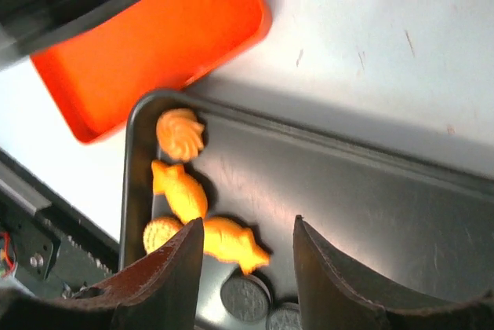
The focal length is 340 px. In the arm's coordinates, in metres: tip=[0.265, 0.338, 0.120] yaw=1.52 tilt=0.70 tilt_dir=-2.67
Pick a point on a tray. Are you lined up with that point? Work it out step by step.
Tray: pixel (462, 235)
Going straight down, the gripper lands at: (305, 171)
Error right in the picture ≈ 0.106 m
Error up in the picture ≈ -0.032 m
Picture right, in the arm's axes = (cos(yaw), sin(yaw)) = (cos(1.52), sin(1.52)) = (0.051, 0.999)
Picture up, in the arm's axes = (-sin(yaw), cos(yaw)) = (-0.999, 0.051)
Move = error right × picture right + error up × picture up = 0.106 × (0.051, 0.999) + (-0.032) × (-0.999, 0.051) = (0.037, 0.104) m
Target = tip + move = (0.265, 0.338) + (0.037, 0.104) = (0.302, 0.442) m
Distance to move = √(0.037² + 0.104²) = 0.110 m
Lined up (within 0.02 m)? 0.110 ≥ 0.02, so no
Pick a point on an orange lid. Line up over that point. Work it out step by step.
Orange lid: pixel (168, 39)
Going straight down, the gripper lands at: (305, 171)
Error right in the picture ≈ -0.109 m
Error up in the picture ≈ 0.093 m
Picture right, in the arm's axes = (cos(yaw), sin(yaw)) = (cos(1.52), sin(1.52)) = (0.051, 0.999)
Picture up, in the arm's axes = (-sin(yaw), cos(yaw)) = (-0.999, 0.051)
Move = error right × picture right + error up × picture up = -0.109 × (0.051, 0.999) + 0.093 × (-0.999, 0.051) = (-0.098, -0.104) m
Target = tip + move = (0.265, 0.338) + (-0.098, -0.104) = (0.167, 0.234) m
Distance to move = √((-0.098)² + (-0.104)²) = 0.143 m
Lined up before the move (within 0.02 m)? 0.143 ≥ 0.02, so no
